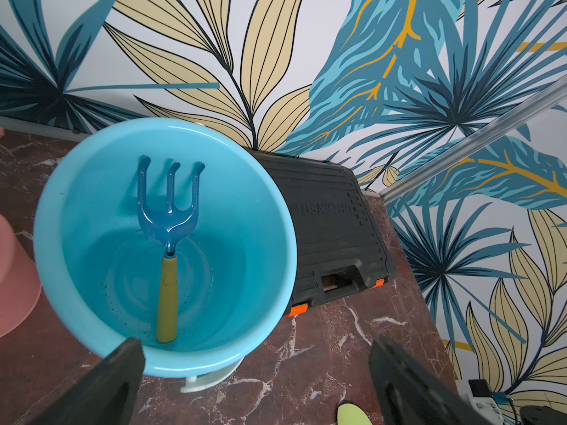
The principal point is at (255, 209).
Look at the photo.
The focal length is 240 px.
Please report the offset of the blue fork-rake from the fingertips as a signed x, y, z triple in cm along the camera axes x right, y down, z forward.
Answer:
[-10.3, -3.6, 18.3]
